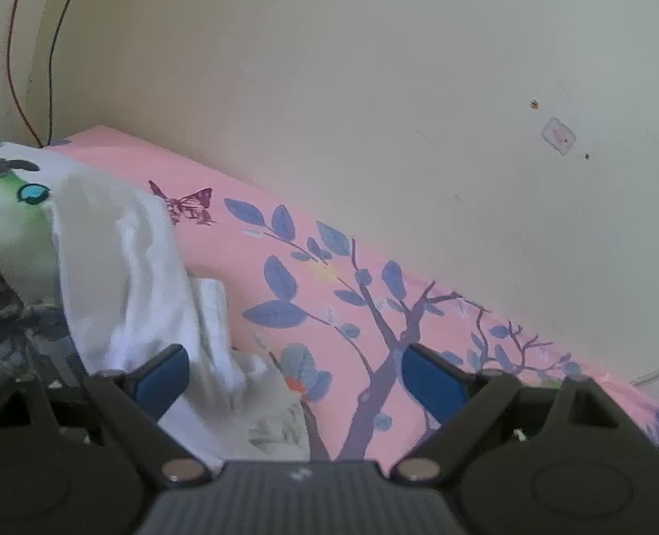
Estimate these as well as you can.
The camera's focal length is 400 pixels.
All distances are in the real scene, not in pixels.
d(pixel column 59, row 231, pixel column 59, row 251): 0.8 centimeters.
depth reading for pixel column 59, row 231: 13.2 centimeters.
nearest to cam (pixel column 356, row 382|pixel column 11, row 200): Pixel column 11, row 200.
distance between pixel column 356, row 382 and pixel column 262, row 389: 9.7 centimeters.
